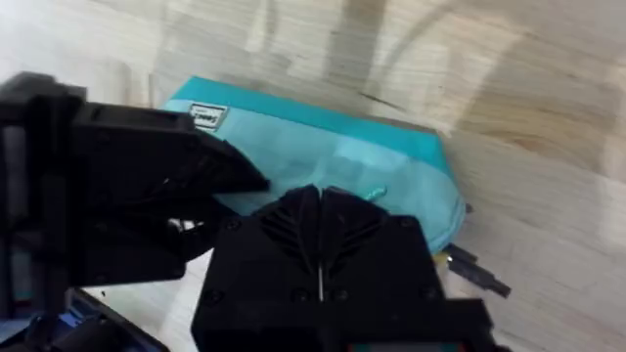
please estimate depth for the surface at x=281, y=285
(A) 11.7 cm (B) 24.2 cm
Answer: (A) 11.7 cm
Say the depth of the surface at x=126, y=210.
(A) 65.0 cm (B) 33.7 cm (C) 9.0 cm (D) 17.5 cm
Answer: (D) 17.5 cm
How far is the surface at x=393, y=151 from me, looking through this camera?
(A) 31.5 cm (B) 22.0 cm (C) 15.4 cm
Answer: (B) 22.0 cm
